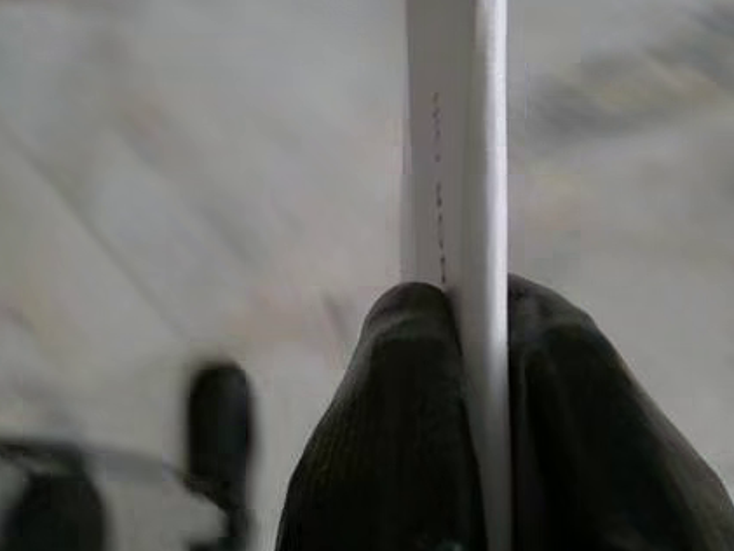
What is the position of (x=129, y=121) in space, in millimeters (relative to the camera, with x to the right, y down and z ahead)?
(-268, -174, 789)

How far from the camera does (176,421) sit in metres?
0.694

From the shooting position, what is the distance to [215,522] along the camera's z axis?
62.3 centimetres

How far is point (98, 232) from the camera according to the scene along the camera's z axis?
77.0cm

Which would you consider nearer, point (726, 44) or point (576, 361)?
point (576, 361)

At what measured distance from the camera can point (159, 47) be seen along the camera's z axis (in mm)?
798

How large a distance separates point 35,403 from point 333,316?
1.122 ft

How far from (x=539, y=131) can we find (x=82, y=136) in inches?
19.83

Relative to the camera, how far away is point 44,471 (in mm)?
349

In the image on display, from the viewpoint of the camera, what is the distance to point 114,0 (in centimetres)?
81.1

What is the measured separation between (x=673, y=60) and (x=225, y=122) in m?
0.463

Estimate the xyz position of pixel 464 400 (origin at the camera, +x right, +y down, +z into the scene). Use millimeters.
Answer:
(9, 12, 67)

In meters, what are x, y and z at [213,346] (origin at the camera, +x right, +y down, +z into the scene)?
(-0.152, 0.070, 0.700)

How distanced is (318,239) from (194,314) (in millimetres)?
147

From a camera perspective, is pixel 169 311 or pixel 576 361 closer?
pixel 576 361

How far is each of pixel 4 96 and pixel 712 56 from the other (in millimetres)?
771

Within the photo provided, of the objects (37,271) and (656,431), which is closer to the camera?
(656,431)

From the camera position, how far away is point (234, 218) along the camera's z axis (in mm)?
732

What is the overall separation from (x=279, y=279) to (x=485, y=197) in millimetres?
631

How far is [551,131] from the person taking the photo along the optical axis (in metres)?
0.674

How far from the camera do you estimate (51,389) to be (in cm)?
74.7
